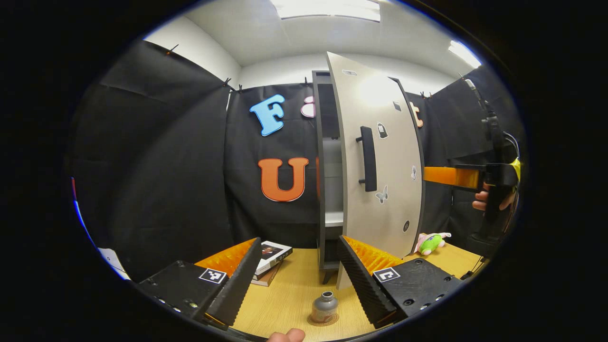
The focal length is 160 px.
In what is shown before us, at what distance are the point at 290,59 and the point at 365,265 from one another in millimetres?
2091

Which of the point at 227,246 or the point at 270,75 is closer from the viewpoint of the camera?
the point at 227,246

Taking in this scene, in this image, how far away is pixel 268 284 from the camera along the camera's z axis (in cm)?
43.2

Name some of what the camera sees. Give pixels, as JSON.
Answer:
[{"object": "table", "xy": [285, 303]}, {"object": "coaster", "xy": [314, 320]}]

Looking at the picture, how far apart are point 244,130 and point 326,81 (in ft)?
2.178

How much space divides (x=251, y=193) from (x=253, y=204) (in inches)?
3.09

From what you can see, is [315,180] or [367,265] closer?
[367,265]

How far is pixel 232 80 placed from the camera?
132.3 centimetres

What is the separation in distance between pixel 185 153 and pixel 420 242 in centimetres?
136.6

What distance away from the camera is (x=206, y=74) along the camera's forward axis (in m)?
0.670

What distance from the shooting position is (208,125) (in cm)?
76.4

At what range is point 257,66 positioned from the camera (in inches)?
55.15

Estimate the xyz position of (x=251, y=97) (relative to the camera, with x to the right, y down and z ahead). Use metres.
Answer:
(-0.382, -0.637, 0.957)

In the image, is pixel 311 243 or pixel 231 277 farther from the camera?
pixel 311 243

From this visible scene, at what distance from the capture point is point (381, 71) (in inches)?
44.97

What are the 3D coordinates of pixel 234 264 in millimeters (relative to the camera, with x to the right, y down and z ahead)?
(-50, 78, 85)

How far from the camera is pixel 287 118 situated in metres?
0.937

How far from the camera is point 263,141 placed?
93.2cm
